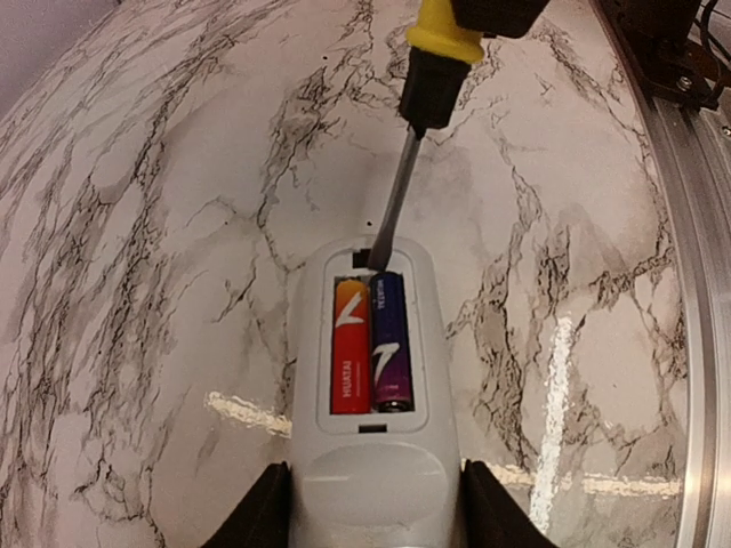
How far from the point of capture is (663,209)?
159 mm

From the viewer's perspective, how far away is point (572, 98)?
20.1 centimetres

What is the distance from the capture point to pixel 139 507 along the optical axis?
0.396 feet

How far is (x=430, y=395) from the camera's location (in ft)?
0.306

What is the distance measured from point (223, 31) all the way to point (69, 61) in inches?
11.59

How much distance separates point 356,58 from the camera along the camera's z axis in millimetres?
236

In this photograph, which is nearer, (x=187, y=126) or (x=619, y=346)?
(x=619, y=346)

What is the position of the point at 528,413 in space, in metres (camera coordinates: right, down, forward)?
(0.056, 0.047, 0.126)

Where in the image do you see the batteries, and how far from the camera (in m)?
(355, 343), 0.104 m

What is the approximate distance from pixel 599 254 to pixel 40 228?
0.340 metres

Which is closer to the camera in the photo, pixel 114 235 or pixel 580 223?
pixel 580 223

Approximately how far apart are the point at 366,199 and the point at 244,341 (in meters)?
0.084

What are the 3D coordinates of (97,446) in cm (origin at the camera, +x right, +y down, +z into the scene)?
(-12.4, 7.4, 13.3)

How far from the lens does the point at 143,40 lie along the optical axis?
1.056 feet

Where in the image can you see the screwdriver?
(394, 190)

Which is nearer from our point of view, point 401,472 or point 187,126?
point 401,472

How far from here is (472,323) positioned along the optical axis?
14.5 cm

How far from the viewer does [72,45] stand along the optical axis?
0.392 metres

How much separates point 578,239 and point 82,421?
0.245 meters
